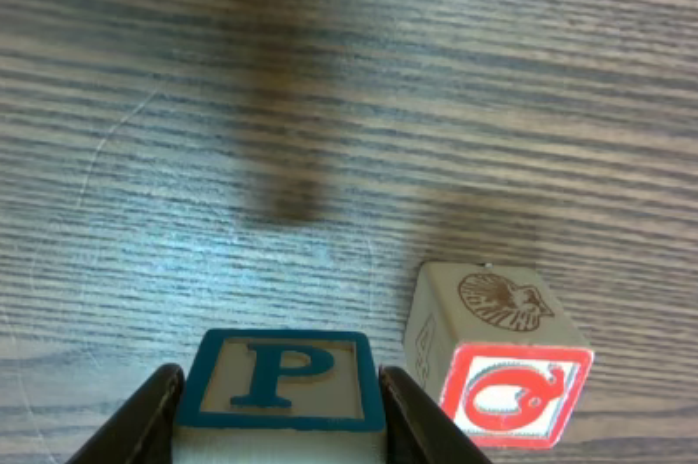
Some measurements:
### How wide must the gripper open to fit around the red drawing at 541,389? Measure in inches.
0.8 inches

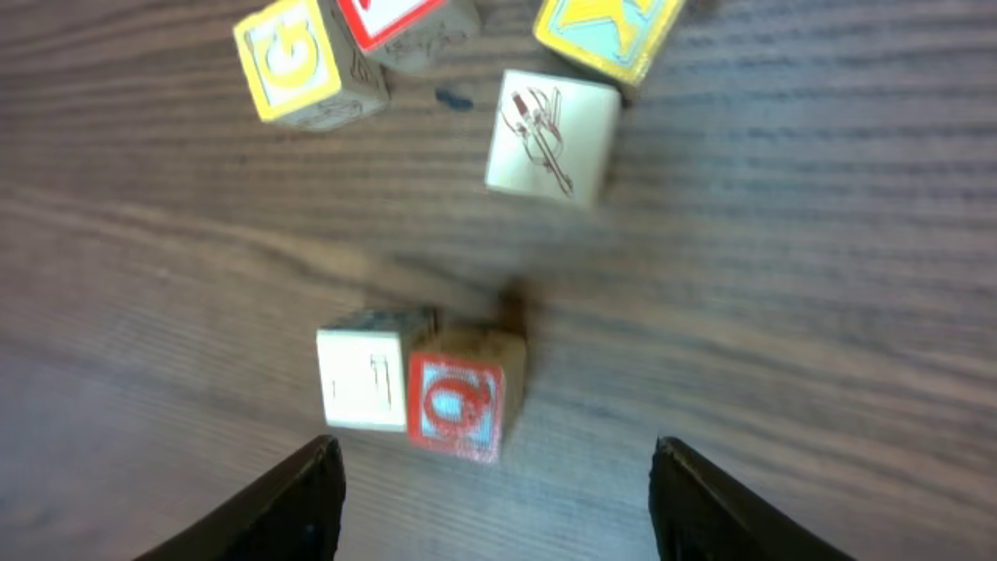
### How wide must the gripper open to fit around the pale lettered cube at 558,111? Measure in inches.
1.2 inches

